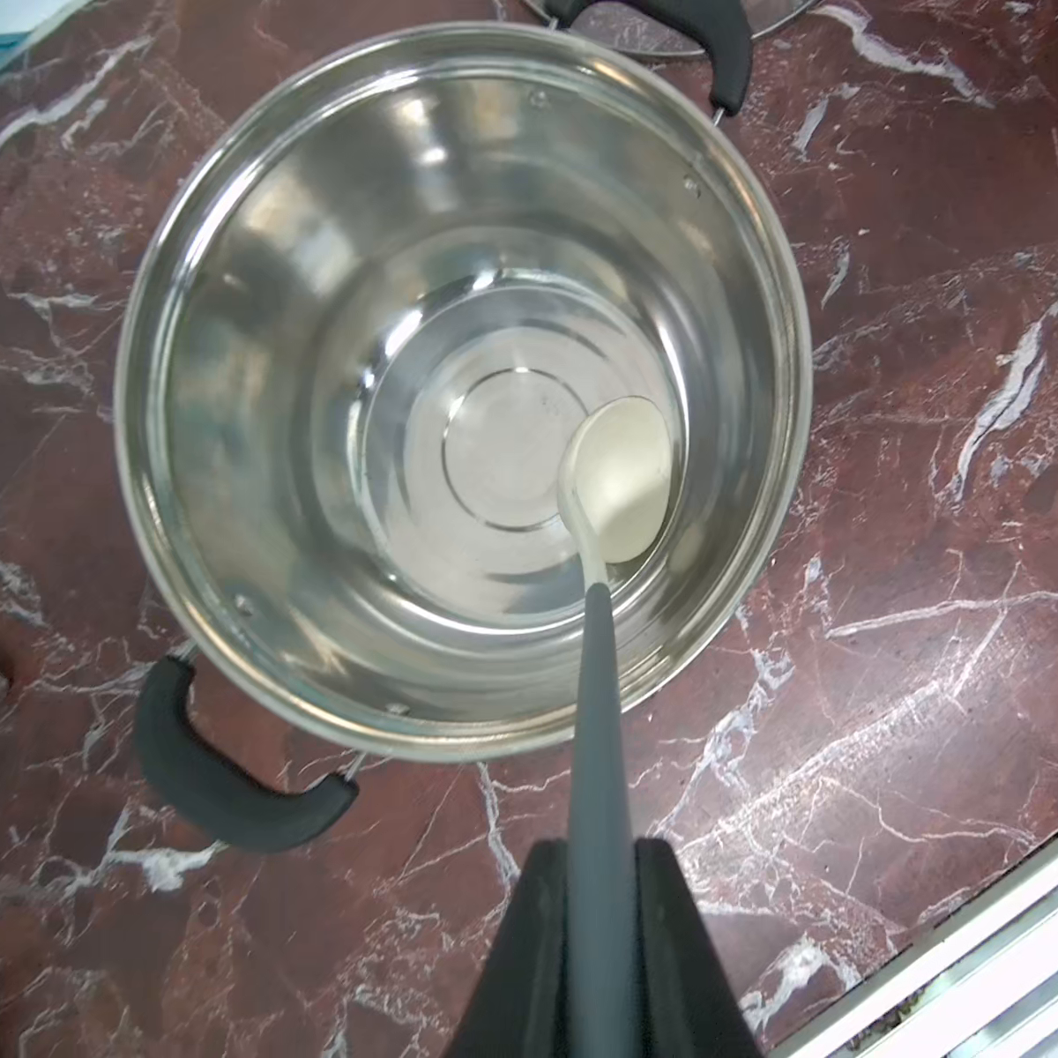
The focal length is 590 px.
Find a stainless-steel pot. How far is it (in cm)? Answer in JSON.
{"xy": [472, 240], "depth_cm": 30.1}
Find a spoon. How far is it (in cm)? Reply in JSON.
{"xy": [613, 475], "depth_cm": 29.4}
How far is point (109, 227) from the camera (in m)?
0.36
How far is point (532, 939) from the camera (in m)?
0.07
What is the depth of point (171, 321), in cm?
23.6
